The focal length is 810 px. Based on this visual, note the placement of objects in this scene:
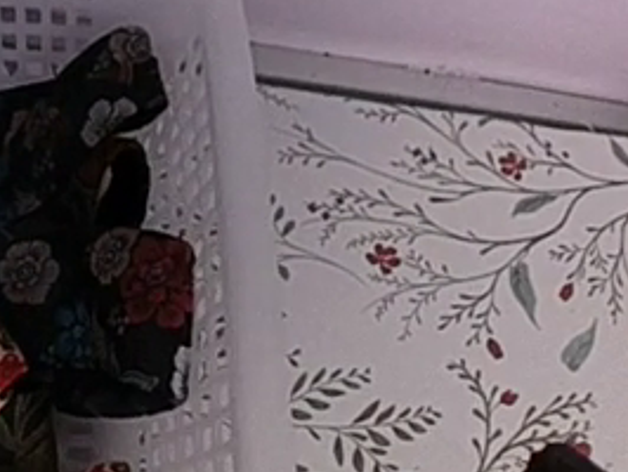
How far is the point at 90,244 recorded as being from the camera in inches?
10.52

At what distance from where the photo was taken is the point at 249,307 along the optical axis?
228 mm

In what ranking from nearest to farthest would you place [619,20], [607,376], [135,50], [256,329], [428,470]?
1. [256,329]
2. [135,50]
3. [428,470]
4. [607,376]
5. [619,20]

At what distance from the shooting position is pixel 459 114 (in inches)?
16.26

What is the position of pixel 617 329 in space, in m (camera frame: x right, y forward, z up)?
(0.150, 0.383, -0.050)

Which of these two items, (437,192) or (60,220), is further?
(437,192)

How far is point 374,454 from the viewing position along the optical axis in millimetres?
327

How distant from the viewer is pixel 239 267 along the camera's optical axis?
232mm

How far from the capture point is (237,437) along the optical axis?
0.215m

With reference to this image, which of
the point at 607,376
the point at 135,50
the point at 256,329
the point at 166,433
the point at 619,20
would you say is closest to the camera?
the point at 256,329

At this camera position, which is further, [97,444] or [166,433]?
[97,444]

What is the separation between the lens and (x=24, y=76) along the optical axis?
1.038ft

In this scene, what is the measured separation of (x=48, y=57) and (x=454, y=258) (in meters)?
0.204

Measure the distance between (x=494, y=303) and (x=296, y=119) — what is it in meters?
0.129

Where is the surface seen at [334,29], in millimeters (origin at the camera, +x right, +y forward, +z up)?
(11, 403, 105)

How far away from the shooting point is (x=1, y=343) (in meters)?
0.253

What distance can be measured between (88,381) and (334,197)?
0.151 m

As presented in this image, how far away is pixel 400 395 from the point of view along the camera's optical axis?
1.119 feet

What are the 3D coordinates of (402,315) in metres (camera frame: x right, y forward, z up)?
(0.039, 0.357, -0.035)

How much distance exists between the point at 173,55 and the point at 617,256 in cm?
25.3

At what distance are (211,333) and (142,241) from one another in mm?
35

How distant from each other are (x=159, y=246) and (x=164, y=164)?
48 millimetres

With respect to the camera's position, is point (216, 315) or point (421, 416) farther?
point (421, 416)
